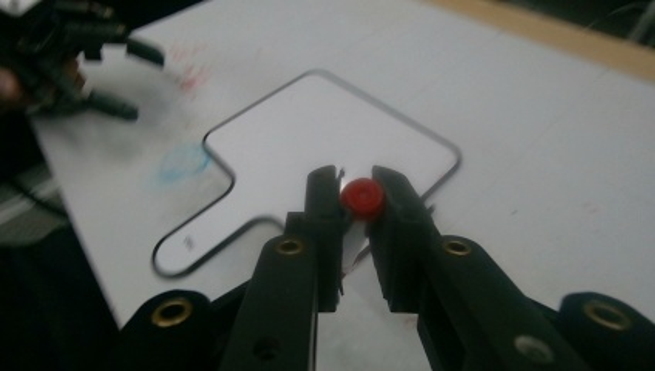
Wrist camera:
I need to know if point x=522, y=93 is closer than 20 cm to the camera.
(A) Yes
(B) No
B
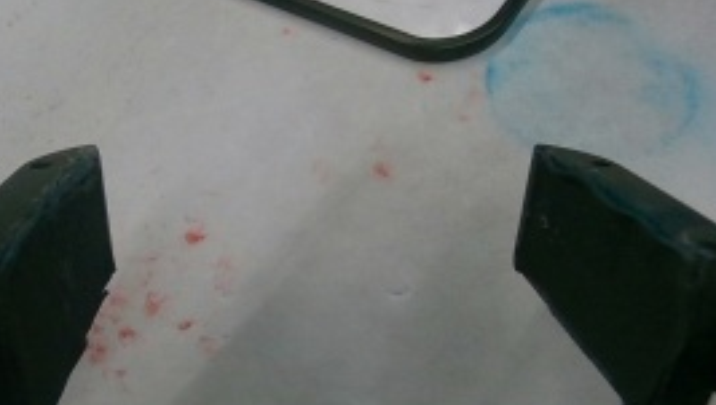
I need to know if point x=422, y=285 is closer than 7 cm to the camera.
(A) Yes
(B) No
B
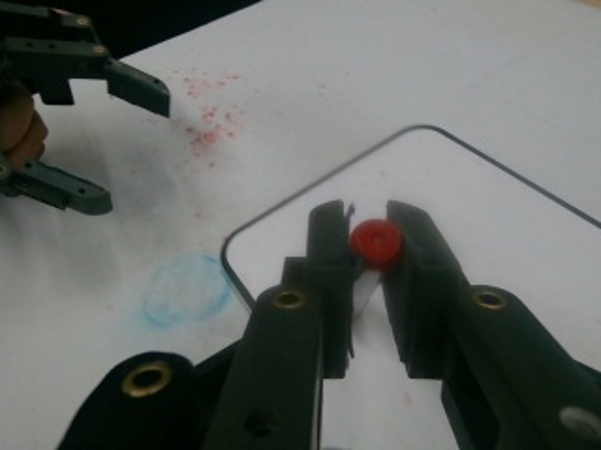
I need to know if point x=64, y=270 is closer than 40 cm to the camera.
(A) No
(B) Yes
B
